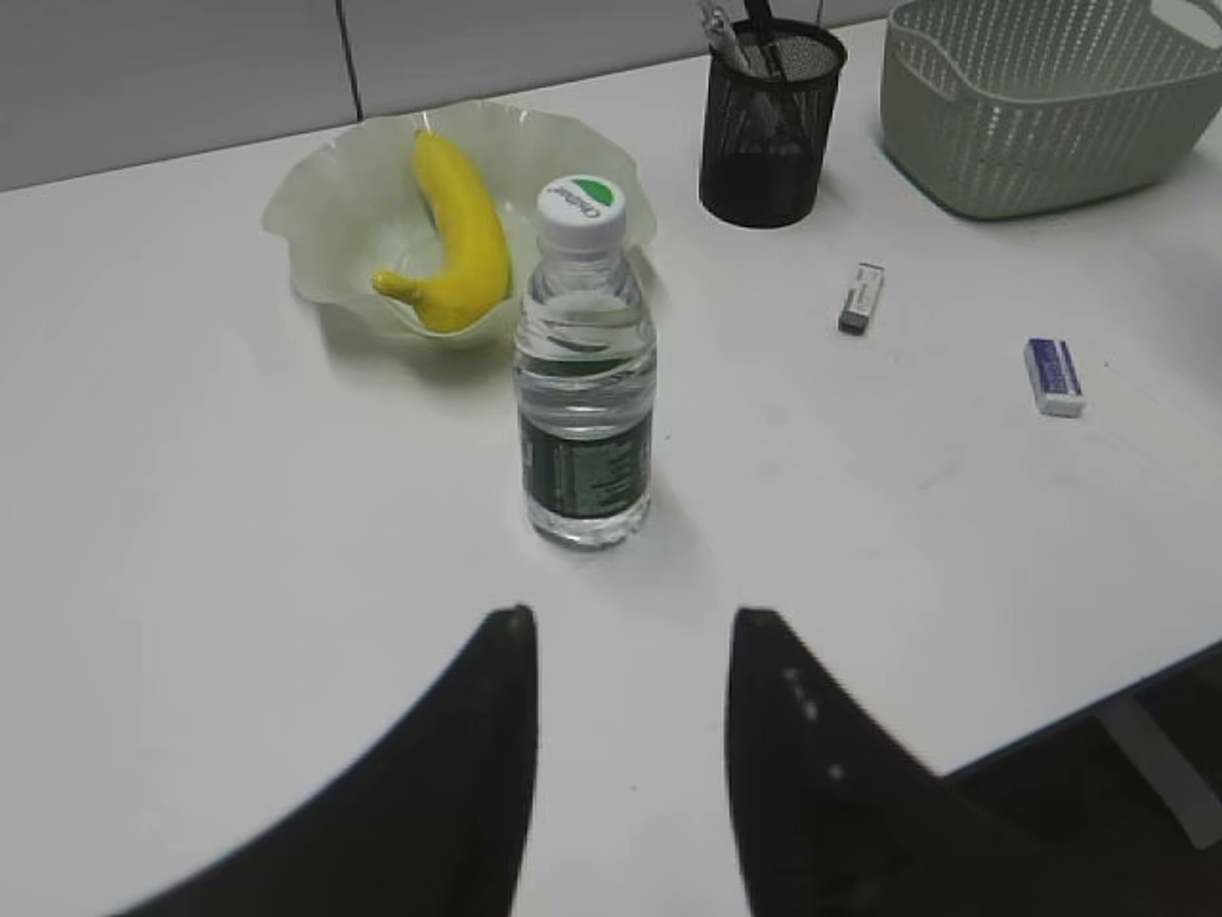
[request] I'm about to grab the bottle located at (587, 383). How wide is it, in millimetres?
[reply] Roughly 54 millimetres.
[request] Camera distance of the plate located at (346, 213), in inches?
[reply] Close to 21.9 inches.
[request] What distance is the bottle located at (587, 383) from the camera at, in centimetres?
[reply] 34.9 centimetres, roughly.
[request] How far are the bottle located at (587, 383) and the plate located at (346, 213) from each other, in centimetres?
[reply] I get 27.7 centimetres.
